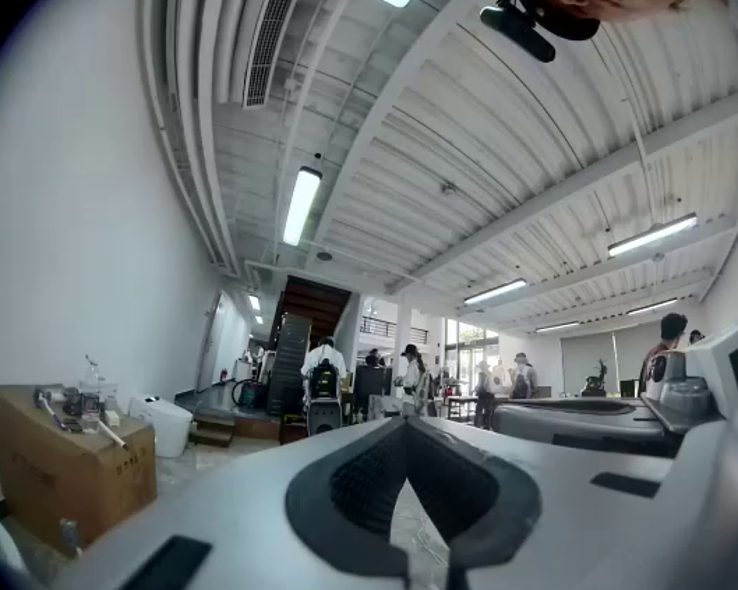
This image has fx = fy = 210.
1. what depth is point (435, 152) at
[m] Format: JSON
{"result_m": 1.51}
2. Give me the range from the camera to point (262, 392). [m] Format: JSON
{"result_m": 3.27}
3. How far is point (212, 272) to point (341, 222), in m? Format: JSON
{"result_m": 2.51}
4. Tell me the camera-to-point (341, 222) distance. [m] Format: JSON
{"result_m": 2.52}
